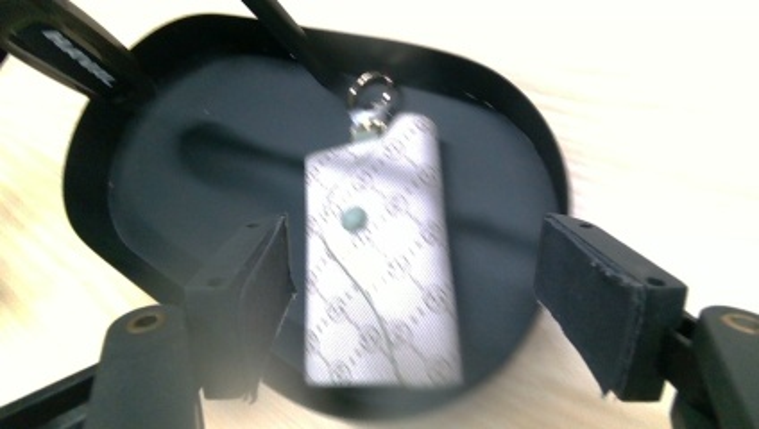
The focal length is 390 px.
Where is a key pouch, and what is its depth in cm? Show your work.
Position in the image: (382, 251)
Opposite edges: (307, 229), (446, 229)
Size in pixels = 446 − 307 = 139 px
Physical size ≈ 5.8 cm
Distance from the camera = focal length × physical size ÷ size in pixels = 390 × 5.8 ÷ 139 = 16.3 cm
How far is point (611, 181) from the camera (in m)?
0.153
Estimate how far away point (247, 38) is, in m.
0.239
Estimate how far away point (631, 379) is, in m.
0.069
